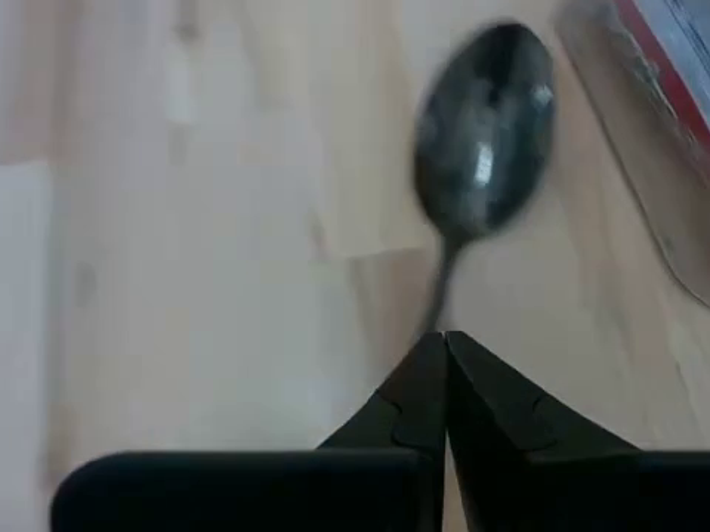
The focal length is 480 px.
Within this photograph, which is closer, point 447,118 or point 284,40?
point 447,118

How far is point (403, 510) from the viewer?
0.035 m

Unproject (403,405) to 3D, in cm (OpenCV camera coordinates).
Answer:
(0.7, 2.0, 6.9)

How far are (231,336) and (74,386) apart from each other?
0.051 metres

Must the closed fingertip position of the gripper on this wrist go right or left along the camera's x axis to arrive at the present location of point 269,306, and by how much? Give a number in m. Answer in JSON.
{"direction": "left", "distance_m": 0.049}

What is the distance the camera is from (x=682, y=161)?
153 mm

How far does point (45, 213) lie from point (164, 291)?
0.055 m

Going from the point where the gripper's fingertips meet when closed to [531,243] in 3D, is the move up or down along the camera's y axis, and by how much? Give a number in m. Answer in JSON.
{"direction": "up", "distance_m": 0.028}

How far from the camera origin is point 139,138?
0.185m

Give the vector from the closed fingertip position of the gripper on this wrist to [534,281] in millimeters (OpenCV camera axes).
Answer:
(37, -15, 43)

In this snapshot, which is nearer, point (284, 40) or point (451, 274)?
point (451, 274)

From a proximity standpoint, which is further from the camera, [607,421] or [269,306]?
[269,306]

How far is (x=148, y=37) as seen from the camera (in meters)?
0.199

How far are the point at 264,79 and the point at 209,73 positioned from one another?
2.2 centimetres

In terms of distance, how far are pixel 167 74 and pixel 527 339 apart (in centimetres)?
16.5

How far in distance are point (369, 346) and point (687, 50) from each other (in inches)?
5.21

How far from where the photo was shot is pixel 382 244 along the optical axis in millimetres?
161

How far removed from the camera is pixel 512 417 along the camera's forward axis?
0.064 meters

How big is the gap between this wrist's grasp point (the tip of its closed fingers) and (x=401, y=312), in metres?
0.047

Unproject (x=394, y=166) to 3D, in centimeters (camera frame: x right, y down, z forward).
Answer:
(1.4, -3.5, 16.9)

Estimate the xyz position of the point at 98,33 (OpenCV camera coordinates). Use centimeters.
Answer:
(-10.1, -9.3, 20.2)

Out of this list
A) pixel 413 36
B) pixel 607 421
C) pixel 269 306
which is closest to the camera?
pixel 607 421

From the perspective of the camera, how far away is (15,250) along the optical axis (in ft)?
0.580

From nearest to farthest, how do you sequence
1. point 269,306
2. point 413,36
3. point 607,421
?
1. point 607,421
2. point 269,306
3. point 413,36

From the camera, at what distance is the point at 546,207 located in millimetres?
158

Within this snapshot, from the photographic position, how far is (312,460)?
36mm

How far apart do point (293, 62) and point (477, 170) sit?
0.286 feet
